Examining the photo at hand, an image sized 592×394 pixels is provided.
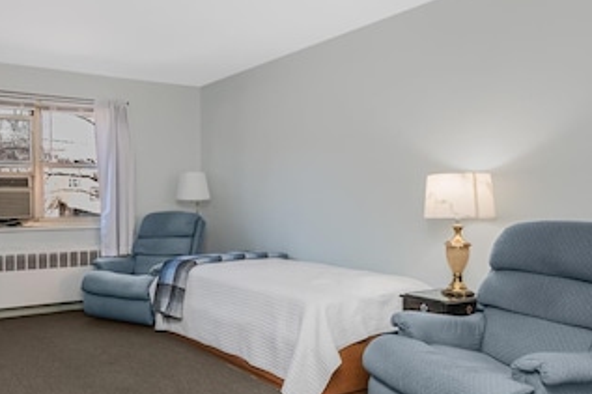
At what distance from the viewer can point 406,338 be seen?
9.46 ft

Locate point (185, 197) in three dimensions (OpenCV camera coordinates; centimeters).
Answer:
(-119, 0, 578)

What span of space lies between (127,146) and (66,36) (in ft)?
5.19

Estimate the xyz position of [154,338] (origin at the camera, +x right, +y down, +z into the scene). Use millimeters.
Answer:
(-1167, 1154, 4393)

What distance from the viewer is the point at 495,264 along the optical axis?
320cm

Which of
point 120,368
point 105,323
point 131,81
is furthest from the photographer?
point 131,81

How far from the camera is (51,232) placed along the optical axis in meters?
5.23

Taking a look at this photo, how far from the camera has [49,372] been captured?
11.3 feet

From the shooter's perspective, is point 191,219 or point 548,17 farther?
point 191,219

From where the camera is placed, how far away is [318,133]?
487 centimetres

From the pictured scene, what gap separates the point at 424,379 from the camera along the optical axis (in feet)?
8.24

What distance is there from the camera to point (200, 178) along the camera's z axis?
5871 mm

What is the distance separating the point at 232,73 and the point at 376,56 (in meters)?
1.93

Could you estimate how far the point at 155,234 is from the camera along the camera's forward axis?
5.47 metres

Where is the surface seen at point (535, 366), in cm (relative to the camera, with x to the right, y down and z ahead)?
(89, 65, 232)

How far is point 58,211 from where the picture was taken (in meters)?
5.35

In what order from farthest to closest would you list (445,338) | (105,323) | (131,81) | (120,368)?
(131,81)
(105,323)
(120,368)
(445,338)

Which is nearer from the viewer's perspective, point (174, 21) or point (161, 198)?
point (174, 21)

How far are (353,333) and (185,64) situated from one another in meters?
3.15

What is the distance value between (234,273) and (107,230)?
1975 millimetres

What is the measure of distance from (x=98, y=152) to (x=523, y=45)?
154 inches

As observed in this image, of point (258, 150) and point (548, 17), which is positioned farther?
point (258, 150)

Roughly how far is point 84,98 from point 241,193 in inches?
74.2
